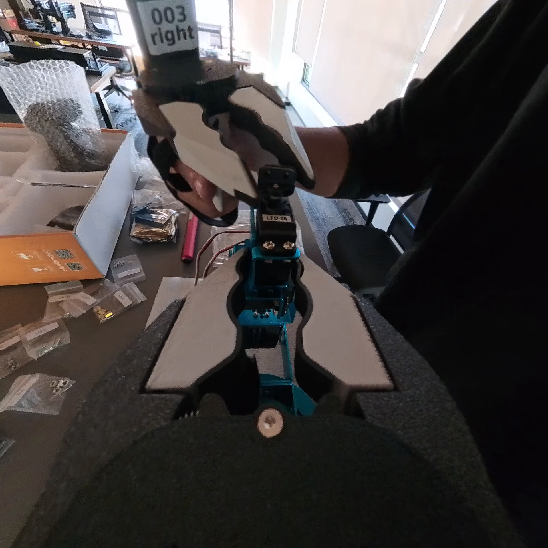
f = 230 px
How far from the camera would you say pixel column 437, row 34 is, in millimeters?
1599 millimeters
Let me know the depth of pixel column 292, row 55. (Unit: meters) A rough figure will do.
4.41 meters
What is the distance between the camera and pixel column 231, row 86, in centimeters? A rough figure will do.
17 centimeters
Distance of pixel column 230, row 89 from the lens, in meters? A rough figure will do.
0.17 meters
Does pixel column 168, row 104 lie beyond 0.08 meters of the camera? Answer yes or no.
yes
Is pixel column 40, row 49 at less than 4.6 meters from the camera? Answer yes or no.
yes
